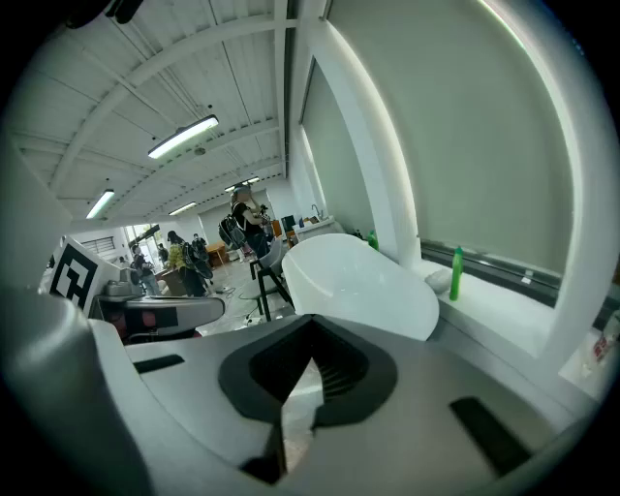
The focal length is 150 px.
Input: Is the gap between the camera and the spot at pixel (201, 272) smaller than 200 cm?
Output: no
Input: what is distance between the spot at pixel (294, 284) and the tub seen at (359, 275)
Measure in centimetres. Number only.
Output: 58
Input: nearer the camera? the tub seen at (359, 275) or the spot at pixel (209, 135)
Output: tub seen at (359, 275)
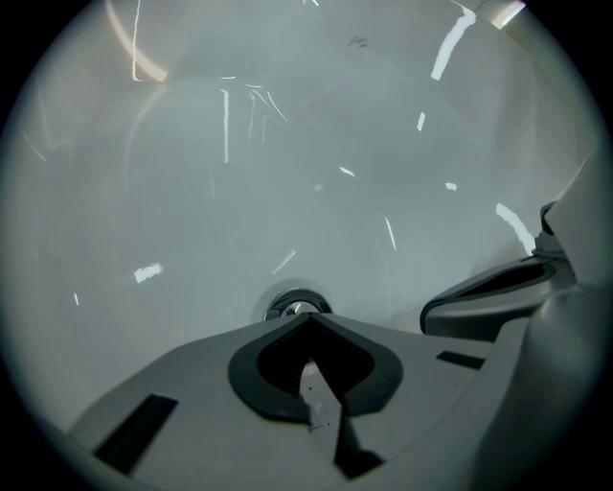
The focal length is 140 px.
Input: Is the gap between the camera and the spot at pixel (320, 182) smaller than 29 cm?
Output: yes
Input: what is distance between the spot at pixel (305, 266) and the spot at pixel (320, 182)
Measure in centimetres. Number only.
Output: 11
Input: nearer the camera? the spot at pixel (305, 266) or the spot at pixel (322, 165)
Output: spot at pixel (305, 266)
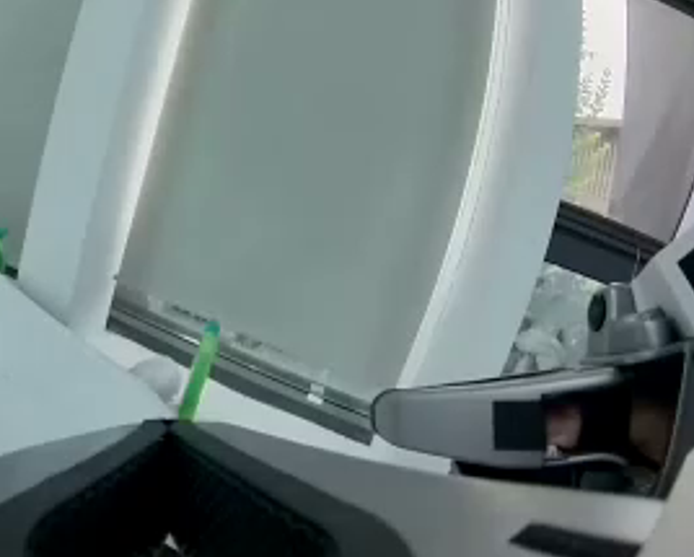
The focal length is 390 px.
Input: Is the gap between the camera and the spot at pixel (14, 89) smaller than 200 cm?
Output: yes
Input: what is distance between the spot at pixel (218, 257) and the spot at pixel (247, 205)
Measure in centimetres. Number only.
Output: 14
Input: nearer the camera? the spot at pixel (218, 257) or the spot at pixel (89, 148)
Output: spot at pixel (89, 148)
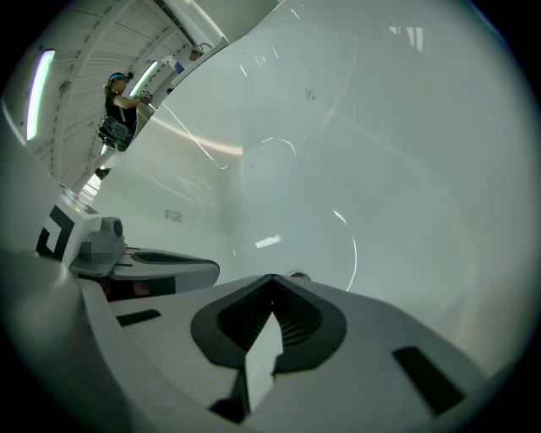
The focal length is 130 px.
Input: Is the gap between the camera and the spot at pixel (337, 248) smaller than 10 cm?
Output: no
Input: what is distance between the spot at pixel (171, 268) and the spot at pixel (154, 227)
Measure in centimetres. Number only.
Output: 30
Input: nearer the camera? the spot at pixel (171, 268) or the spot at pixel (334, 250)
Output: spot at pixel (171, 268)
